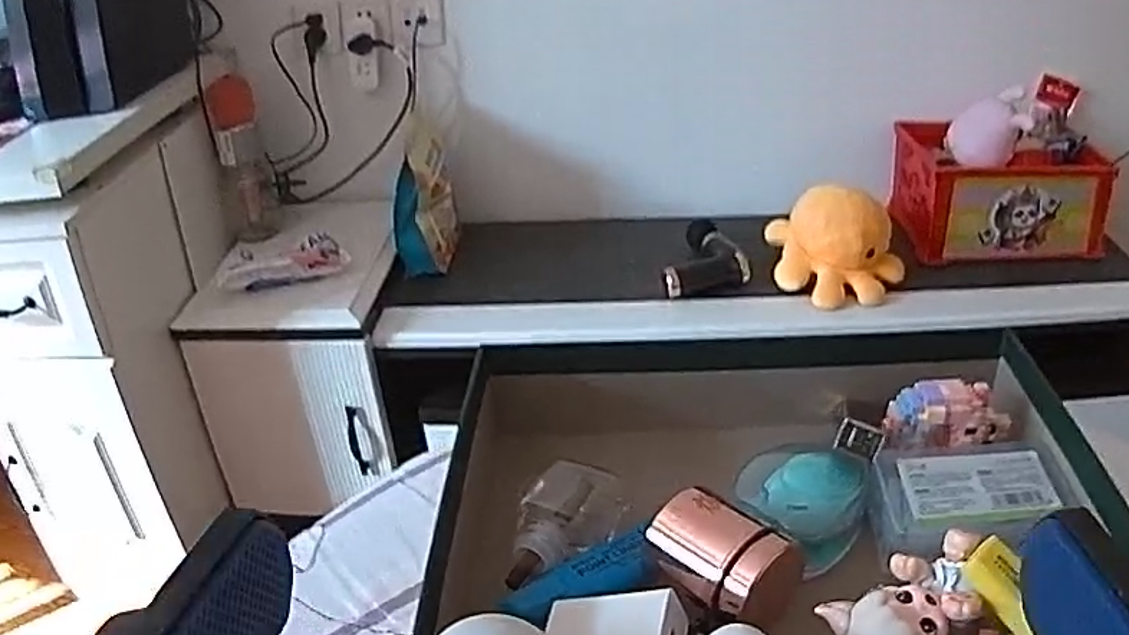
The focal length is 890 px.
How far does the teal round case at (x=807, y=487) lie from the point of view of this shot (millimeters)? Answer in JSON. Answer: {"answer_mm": 374}
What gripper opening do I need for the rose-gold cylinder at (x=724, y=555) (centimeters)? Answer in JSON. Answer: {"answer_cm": 4.1}
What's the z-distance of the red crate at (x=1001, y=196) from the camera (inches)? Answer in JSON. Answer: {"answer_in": 50.1}
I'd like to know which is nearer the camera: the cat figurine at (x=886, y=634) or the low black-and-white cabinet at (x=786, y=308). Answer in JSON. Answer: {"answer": "cat figurine"}
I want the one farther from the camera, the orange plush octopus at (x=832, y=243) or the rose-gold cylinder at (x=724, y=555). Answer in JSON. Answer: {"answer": "orange plush octopus"}
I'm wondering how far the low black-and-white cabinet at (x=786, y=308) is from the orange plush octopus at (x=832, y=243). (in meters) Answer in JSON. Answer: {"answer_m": 0.110}
